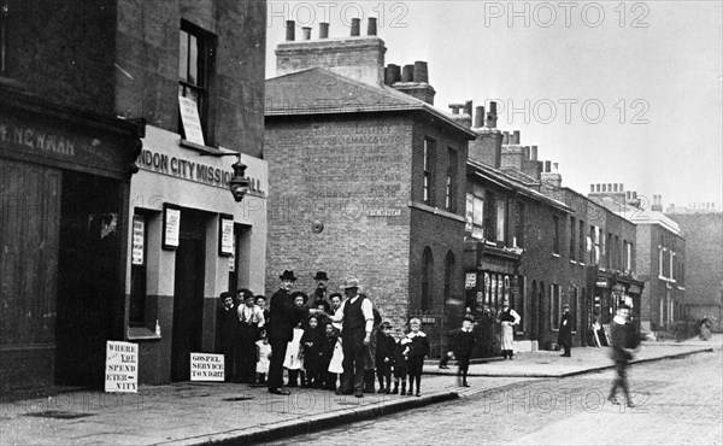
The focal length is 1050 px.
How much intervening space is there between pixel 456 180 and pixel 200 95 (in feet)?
46.3

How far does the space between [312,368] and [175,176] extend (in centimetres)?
381

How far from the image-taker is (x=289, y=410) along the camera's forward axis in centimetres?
1345

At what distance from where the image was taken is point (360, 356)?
630 inches

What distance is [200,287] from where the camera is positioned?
57.1ft

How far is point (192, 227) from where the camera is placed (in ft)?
56.6

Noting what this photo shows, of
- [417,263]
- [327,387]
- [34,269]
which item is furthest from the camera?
[417,263]

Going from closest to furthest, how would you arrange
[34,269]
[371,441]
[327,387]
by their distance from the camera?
[371,441]
[34,269]
[327,387]

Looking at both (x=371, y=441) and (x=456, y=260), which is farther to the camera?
(x=456, y=260)

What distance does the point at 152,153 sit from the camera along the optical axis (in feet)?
51.6

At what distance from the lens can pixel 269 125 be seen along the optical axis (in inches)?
1107

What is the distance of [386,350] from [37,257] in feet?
19.3

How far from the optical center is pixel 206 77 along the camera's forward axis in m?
17.6

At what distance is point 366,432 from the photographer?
40.9 ft

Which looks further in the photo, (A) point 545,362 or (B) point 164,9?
(A) point 545,362

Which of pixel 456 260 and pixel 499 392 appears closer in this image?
pixel 499 392

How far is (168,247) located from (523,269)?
23.5 m

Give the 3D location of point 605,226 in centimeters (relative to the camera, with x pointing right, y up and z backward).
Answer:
(1187, -15, -5128)

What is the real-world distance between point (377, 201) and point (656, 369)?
935 centimetres

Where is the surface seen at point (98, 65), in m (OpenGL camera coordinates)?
(-3.72, 2.22, -14.88)

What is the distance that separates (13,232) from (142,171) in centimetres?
261

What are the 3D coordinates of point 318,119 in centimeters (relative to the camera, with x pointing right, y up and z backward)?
(-113, 271, -2773)

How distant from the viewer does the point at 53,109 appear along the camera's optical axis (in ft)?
43.7
